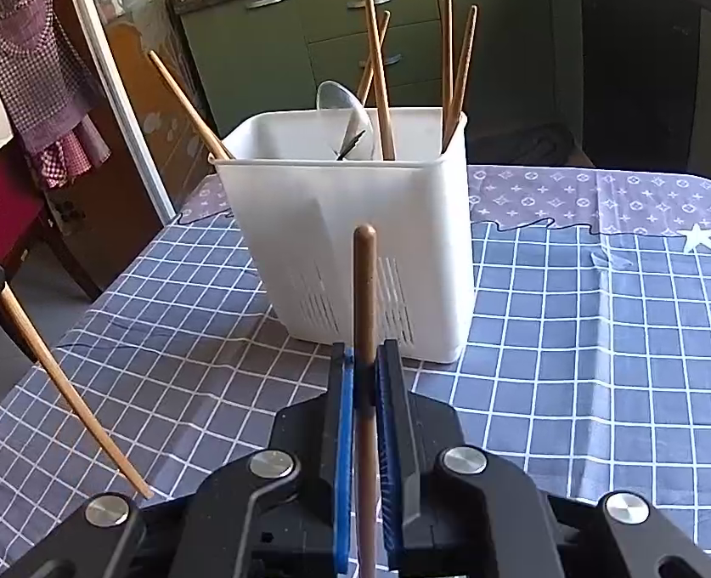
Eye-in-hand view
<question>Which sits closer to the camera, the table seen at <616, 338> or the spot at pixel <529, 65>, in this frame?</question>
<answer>table seen at <616, 338></answer>
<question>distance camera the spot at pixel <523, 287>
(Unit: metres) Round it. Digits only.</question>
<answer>0.39</answer>
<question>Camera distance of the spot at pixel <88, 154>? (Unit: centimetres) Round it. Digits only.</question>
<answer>130</answer>
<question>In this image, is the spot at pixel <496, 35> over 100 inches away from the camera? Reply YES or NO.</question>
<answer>NO</answer>
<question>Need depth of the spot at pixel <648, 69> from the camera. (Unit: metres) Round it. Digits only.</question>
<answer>1.04</answer>
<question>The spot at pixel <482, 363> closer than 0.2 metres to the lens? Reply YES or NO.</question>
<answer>NO</answer>
